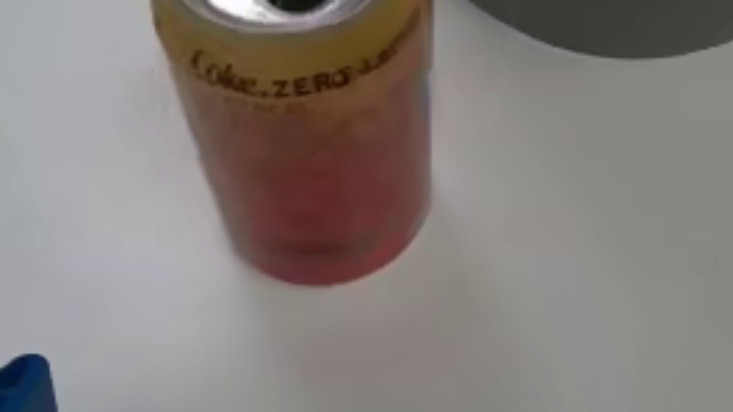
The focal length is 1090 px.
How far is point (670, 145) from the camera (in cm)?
35.9
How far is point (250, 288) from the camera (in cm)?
32.6
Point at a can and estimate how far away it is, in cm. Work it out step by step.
Pixel: (291, 87)
Edges: (170, 70), (430, 70)
Size in pixels = 430 - 170 = 260 px
Real size ≈ 6.1 cm
Distance from the camera = focal length * real size / size in pixels = 1090 * 6.1 / 260 = 25.6 cm
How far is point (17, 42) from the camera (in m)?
0.374
